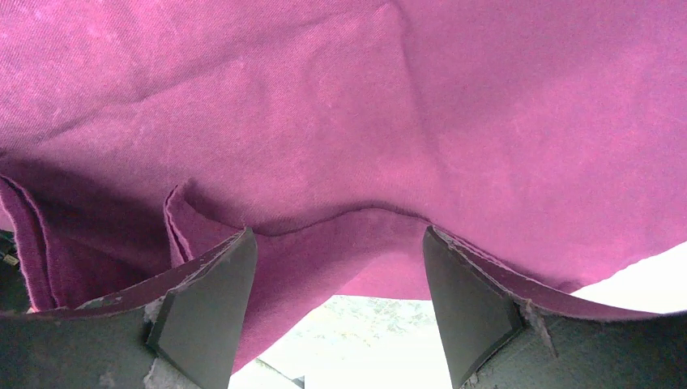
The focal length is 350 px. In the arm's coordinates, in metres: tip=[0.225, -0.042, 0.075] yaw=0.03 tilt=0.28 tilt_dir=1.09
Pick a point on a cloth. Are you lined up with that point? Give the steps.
Cloth: pixel (334, 123)
Where the gripper would land: (323, 156)
Offset right in the picture ≈ 0.008 m
Offset up in the picture ≈ 0.020 m
Picture right, in the arm's axes = (cos(yaw), sin(yaw)) = (cos(0.03), sin(0.03)) = (1.000, 0.030)
Picture up, in the arm's axes = (-sin(yaw), cos(yaw)) = (-0.030, 1.000)
Move = offset right × picture right + offset up × picture up = 0.008 × (1.000, 0.030) + 0.020 × (-0.030, 1.000) = (0.007, 0.020) m
New position = tip + move = (0.225, -0.042) + (0.007, 0.020) = (0.232, -0.022) m
Distance to move = √(0.007² + 0.020²) = 0.021 m
Lined up (within 0.02 m)? 0.021 ≥ 0.02, so no
